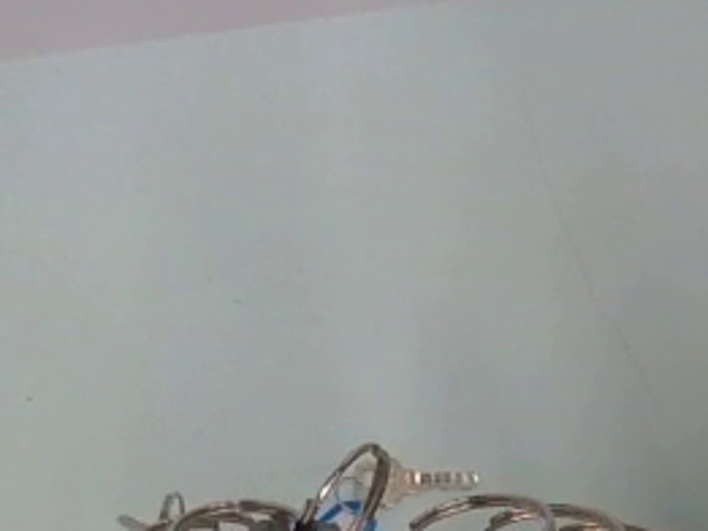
1. Tell me the distance between the camera and the spot at column 372, row 353. I need it in millimeters. A rough figure will do. Don't use digits.
Five hundred ten millimetres.
2. How far back from the lens is the spot at column 408, row 483 in millimeters? A rough figure will do. Don't use digits.
Four hundred forty-eight millimetres.
3. Distance from the spot at column 280, row 115 to the spot at column 671, row 442 in millimeters? A rough figure will do. Don't use digits.
Three hundred five millimetres.
4. Give the depth of the spot at column 484, row 377 relative to the camera. I need it in millimeters. A rough figure will do. Don't use digits.
Four hundred ninety-five millimetres.
5. Kindly provide the distance between the spot at column 484, row 377 and the spot at column 185, row 58. I need it in millimeters. A rough figure will do. Don't use digits.
Three hundred fourteen millimetres.
6. Out of the spot at column 185, row 58 and the spot at column 649, row 250, which is closer in?
The spot at column 649, row 250.
